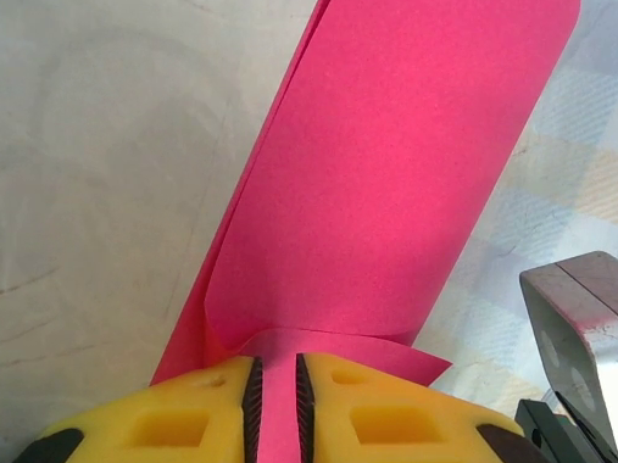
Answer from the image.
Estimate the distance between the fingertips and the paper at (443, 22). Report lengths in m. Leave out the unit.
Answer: 0.078
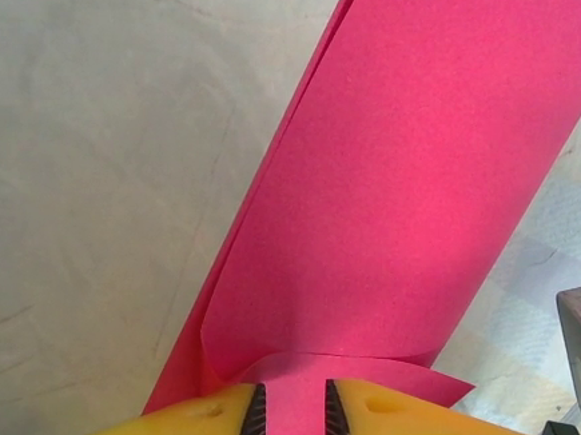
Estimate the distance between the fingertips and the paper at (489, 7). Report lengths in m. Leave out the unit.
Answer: 0.080
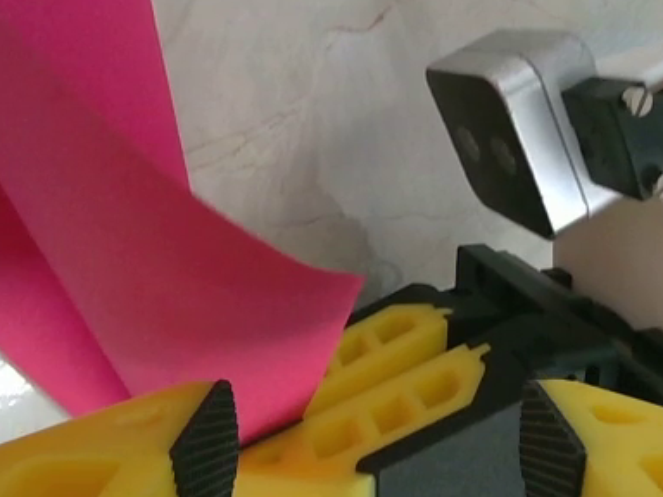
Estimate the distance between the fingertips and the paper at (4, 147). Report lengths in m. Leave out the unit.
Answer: 0.076
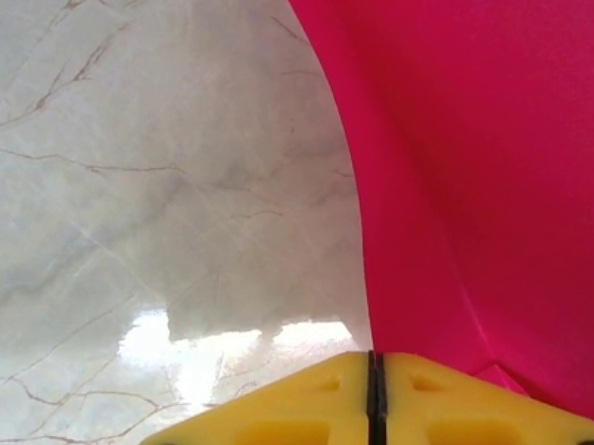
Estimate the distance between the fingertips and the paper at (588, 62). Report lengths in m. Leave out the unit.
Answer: 0.073
